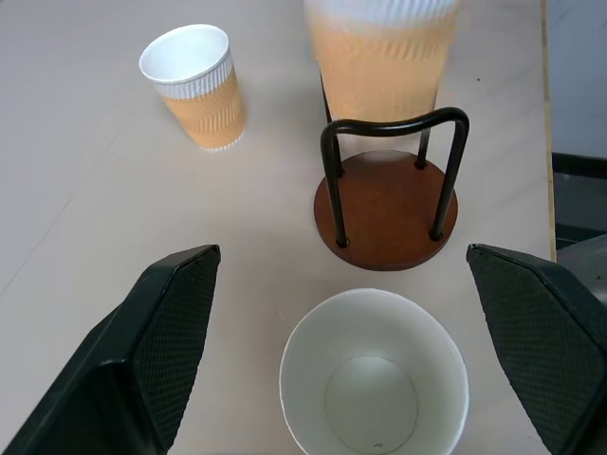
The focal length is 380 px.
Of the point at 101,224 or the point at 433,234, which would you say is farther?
the point at 101,224

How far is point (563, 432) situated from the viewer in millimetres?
66

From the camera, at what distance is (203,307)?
90 mm

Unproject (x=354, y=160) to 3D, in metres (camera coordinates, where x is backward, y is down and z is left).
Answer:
(-0.306, -0.056, -0.041)

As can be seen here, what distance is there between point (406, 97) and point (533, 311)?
0.138 meters

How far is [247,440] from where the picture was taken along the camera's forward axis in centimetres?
21.5

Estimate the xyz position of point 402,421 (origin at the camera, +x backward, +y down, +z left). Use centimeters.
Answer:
(-21.0, 10.9, -5.6)

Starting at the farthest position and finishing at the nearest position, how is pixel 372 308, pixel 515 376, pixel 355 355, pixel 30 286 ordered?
pixel 30 286 → pixel 355 355 → pixel 372 308 → pixel 515 376

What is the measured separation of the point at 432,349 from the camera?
0.166 m

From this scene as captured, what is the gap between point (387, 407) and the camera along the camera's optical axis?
0.217 meters

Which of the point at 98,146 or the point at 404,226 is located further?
the point at 98,146

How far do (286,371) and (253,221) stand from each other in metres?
0.159

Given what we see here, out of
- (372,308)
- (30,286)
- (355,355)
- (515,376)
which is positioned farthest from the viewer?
(30,286)

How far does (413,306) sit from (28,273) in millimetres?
321

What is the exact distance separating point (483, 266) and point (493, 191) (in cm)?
21.2

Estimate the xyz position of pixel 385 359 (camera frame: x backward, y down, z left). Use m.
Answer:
(-0.224, 0.079, -0.049)

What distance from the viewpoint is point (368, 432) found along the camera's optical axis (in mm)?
212

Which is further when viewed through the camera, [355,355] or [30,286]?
[30,286]

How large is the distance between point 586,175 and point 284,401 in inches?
41.75

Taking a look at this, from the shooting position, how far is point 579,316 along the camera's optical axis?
6.4 cm

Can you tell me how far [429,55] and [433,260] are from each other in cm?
14.2

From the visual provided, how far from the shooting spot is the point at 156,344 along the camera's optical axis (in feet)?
0.211

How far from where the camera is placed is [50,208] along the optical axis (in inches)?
13.74
